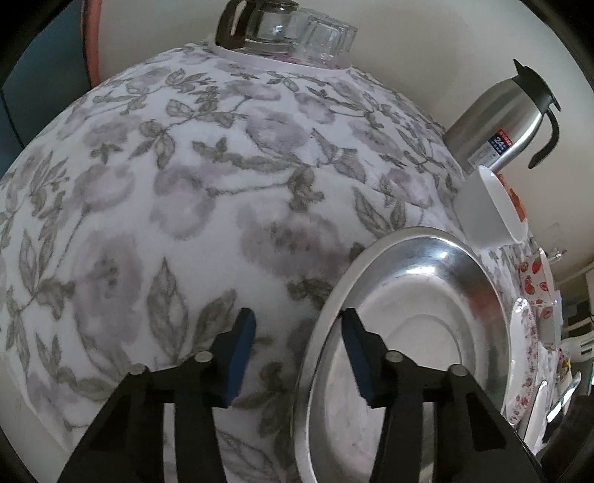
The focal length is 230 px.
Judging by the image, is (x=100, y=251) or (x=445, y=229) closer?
(x=100, y=251)

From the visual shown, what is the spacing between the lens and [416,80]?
1.103 feet

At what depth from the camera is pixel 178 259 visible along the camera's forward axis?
12.3cm

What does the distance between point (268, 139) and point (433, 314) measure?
0.683 feet

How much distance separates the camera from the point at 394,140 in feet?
0.83

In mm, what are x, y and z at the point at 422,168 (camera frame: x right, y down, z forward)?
(162, -112, 245)

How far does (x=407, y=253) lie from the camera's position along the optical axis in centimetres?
15.1

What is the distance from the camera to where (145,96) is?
166 millimetres

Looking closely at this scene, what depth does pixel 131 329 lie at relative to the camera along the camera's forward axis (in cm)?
10.0

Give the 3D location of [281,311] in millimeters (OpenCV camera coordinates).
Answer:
(-8, 33, 131)

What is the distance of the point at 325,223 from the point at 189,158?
11.7 cm

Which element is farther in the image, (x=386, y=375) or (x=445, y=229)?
(x=445, y=229)

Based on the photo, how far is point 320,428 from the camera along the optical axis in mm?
105

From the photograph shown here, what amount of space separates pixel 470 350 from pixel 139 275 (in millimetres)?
281

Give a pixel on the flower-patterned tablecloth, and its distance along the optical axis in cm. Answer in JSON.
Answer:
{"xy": [222, 185], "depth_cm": 15.0}

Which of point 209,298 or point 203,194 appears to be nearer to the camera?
point 209,298

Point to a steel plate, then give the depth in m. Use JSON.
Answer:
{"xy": [426, 297], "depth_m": 0.168}

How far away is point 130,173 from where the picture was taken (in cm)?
13.2

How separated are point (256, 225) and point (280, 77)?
24.3 centimetres
